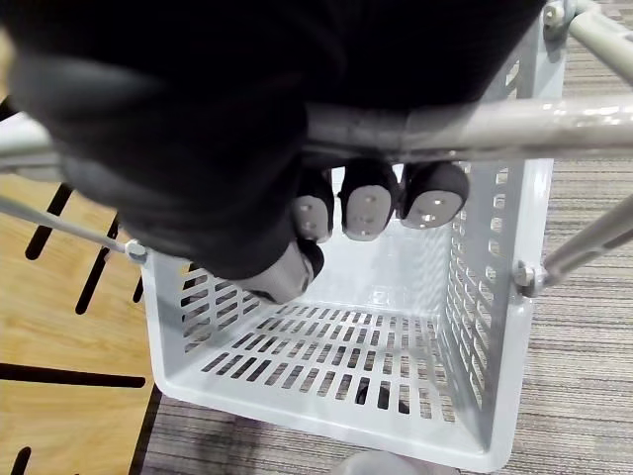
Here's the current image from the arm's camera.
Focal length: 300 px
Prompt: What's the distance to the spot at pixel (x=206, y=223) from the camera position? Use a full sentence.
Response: Seen from the camera, the spot at pixel (x=206, y=223) lies at a depth of 6.3 centimetres.

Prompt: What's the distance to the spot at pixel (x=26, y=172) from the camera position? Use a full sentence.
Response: Seen from the camera, the spot at pixel (x=26, y=172) lies at a depth of 8.5 centimetres.

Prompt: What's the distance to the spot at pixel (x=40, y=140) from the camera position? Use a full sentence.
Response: Seen from the camera, the spot at pixel (x=40, y=140) lies at a depth of 7.2 centimetres.

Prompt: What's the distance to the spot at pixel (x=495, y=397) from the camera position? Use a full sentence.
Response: Seen from the camera, the spot at pixel (x=495, y=397) lies at a depth of 19.0 centimetres.

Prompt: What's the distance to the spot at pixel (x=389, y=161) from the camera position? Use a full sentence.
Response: Seen from the camera, the spot at pixel (x=389, y=161) lies at a depth of 7.3 centimetres.

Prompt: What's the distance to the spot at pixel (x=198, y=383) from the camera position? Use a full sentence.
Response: Seen from the camera, the spot at pixel (x=198, y=383) lies at a depth of 26.3 centimetres.

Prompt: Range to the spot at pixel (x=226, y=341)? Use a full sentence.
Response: From the viewpoint of this photo, the spot at pixel (x=226, y=341) is 31.5 centimetres away.

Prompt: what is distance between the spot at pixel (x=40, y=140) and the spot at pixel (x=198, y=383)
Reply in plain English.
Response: Straight-line distance, the spot at pixel (x=40, y=140) to the spot at pixel (x=198, y=383): 24.2 centimetres.

